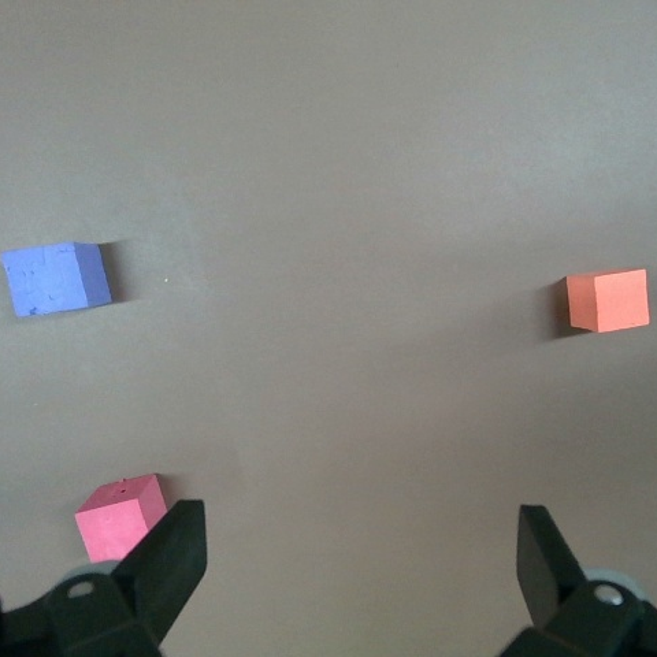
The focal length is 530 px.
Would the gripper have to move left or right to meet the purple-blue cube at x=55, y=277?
left

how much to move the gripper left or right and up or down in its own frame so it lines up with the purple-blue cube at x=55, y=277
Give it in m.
left: 0.293 meters, up: 0.086 meters

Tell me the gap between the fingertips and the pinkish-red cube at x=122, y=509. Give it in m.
0.440 meters

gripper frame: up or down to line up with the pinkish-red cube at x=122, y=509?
down

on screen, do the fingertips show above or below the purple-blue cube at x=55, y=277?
below

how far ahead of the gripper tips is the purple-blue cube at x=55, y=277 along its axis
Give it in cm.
31.2 centimeters

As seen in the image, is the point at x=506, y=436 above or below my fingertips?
above

